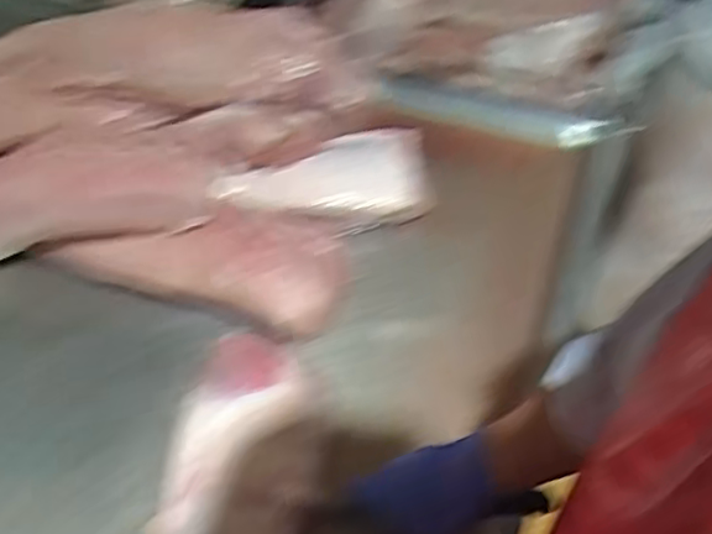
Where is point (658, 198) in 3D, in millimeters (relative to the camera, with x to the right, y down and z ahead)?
(573, -130, 1428)

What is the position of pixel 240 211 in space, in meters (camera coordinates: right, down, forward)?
(-0.134, -0.064, 0.874)

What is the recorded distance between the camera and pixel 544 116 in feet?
3.779

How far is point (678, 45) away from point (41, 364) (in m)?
1.194

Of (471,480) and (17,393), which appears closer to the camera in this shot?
(471,480)

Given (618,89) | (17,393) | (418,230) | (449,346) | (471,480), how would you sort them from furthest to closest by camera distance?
(618,89)
(418,230)
(449,346)
(17,393)
(471,480)

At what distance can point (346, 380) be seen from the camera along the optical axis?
0.808 m

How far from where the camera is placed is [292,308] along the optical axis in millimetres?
839

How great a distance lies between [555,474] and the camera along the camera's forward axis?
1.908 feet

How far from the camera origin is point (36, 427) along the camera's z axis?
748mm

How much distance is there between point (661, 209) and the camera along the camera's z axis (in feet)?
4.720

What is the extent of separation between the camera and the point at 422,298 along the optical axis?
88.7 centimetres

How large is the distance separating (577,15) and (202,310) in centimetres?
109.7

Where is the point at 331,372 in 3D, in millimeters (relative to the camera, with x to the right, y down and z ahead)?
(-26, 114, 813)

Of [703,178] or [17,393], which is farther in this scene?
[703,178]

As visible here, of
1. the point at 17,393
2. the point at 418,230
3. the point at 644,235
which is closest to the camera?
the point at 17,393

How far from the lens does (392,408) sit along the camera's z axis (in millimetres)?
793

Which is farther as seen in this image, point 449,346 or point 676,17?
point 676,17

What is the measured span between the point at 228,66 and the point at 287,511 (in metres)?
0.561

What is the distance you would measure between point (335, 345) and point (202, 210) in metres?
0.216

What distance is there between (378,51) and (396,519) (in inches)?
42.68

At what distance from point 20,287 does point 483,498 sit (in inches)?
23.31

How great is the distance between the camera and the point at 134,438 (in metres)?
0.752
